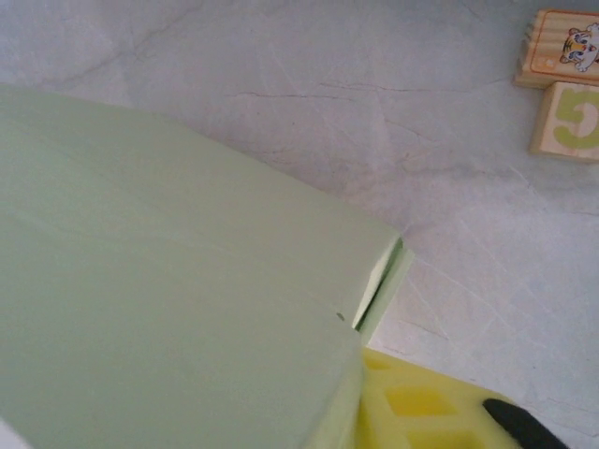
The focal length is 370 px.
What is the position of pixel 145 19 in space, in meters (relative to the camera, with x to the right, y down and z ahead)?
(-0.091, -0.126, 0.221)

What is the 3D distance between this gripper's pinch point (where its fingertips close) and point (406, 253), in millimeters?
114

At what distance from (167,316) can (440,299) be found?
5.88 inches

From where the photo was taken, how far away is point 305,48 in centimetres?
19.8

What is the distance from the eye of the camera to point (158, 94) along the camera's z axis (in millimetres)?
221

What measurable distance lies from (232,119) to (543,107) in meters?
0.155

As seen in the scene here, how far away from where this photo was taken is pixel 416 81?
0.185 m

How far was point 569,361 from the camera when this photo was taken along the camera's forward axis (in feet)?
0.568

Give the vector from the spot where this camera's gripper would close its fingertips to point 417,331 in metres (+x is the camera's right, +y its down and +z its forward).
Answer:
(0.062, 0.020, 0.097)

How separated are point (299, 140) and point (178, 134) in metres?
0.068

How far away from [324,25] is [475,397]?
0.190 meters

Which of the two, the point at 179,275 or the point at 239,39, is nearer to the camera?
the point at 179,275

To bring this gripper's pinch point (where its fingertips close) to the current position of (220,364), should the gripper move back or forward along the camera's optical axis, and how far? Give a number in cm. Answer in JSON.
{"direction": "back", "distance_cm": 2.3}

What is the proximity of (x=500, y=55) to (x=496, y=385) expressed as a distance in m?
0.162

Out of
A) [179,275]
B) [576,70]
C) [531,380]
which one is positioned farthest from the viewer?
[531,380]

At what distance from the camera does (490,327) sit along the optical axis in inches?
7.12

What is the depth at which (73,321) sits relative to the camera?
70mm

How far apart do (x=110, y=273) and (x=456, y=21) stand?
7.49 inches

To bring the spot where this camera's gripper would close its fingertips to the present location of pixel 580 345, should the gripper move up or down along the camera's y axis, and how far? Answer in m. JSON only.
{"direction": "down", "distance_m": 0.021}

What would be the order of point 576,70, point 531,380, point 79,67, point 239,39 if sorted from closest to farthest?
1. point 576,70
2. point 531,380
3. point 239,39
4. point 79,67

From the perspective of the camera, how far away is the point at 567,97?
0.157m

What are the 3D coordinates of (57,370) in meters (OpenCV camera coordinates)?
(-0.040, 0.024, 0.061)

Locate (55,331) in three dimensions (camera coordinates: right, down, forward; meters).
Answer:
(-0.044, 0.020, 0.067)

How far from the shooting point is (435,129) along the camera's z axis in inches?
7.23

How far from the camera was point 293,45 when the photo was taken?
200mm

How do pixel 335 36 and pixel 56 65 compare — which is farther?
pixel 56 65

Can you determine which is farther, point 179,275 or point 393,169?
point 393,169
